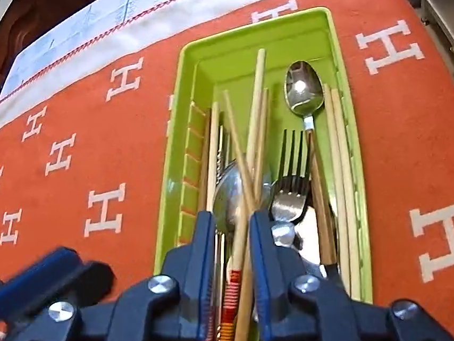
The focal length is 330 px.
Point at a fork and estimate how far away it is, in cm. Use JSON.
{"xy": [293, 181], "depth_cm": 19.9}
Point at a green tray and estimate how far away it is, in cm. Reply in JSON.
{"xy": [216, 63], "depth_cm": 26.0}
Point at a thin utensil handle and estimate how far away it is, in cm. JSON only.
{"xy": [328, 258], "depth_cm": 16.6}
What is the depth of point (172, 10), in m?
0.370
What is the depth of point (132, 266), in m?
0.232
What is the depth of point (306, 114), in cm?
22.4
